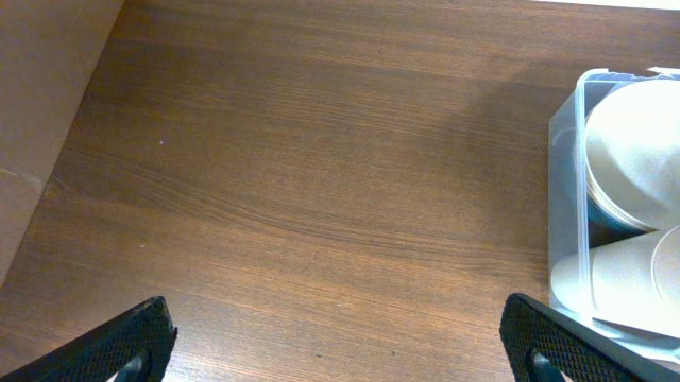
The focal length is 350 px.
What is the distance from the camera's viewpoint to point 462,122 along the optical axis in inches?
18.97

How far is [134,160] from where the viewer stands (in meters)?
0.526

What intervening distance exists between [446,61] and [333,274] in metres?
0.350

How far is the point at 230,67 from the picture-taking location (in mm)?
551

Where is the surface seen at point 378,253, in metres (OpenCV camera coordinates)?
(0.048, 0.079, 0.448)

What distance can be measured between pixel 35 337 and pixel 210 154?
344mm

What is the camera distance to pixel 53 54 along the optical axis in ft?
1.663

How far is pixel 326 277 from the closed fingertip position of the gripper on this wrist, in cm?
36.0

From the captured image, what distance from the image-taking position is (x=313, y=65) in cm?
53.4

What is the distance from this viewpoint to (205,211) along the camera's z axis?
49.0 cm

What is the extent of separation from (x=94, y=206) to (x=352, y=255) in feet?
1.296

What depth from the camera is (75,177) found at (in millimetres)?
529

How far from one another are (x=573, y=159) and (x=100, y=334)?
0.429 metres

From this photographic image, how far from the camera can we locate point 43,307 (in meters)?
0.479

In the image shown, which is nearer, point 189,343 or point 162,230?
point 189,343

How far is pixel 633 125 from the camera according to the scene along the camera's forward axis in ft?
1.339

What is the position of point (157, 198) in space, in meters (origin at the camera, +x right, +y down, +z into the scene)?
(-0.270, 0.010, 0.504)

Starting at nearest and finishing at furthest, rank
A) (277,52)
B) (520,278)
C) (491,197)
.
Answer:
(520,278) < (491,197) < (277,52)

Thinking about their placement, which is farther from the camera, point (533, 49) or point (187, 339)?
point (533, 49)

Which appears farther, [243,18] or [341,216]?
[243,18]

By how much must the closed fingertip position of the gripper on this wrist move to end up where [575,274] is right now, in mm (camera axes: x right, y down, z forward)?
(234, 48, 245)

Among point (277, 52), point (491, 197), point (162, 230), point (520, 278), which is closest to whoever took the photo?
point (520, 278)

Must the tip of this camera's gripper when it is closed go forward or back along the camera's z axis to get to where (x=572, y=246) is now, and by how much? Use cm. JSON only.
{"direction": "forward", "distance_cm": 25.7}

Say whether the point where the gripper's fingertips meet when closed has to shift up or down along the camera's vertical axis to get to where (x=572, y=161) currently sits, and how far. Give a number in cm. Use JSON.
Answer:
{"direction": "up", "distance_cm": 6.6}

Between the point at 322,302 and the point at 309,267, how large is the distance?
1.86 inches

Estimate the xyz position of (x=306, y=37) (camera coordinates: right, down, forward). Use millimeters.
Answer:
(-56, -247, 549)

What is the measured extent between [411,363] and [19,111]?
0.619m
